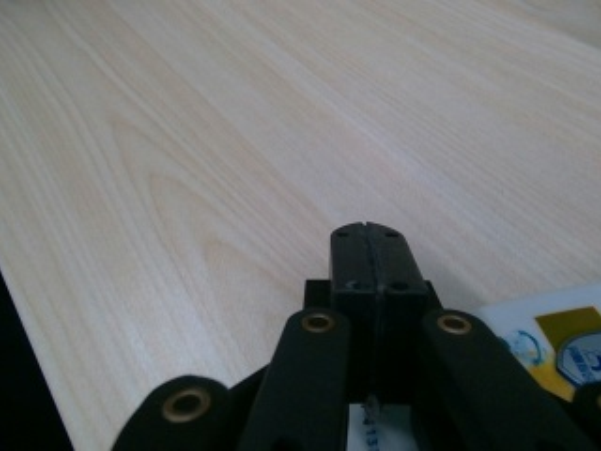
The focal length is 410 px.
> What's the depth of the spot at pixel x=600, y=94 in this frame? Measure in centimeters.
roughly 13.6 centimeters
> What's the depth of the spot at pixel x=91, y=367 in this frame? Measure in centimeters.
roughly 13.7 centimeters
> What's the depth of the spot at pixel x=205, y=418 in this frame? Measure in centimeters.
roughly 5.4 centimeters
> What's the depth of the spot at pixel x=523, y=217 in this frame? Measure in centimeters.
roughly 12.5 centimeters
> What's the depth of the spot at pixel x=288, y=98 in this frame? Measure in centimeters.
roughly 16.9 centimeters
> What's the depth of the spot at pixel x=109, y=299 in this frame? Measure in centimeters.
roughly 14.7 centimeters
